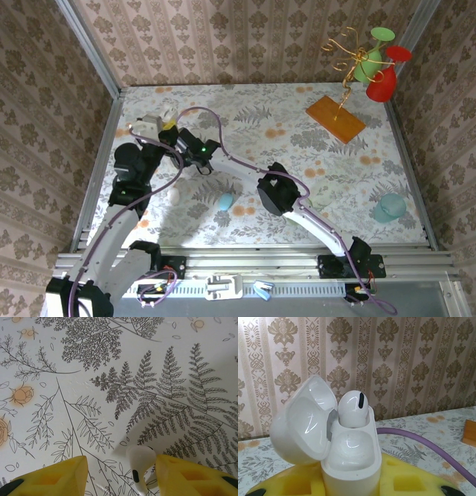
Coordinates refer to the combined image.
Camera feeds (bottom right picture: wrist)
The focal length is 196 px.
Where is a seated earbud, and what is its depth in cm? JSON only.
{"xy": [353, 406], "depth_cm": 9.2}
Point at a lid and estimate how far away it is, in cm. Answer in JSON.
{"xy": [300, 423], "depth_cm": 6.4}
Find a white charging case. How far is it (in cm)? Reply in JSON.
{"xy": [353, 469], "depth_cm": 6.2}
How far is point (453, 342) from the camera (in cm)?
64.2
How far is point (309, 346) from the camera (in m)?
0.51
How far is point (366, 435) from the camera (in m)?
0.08
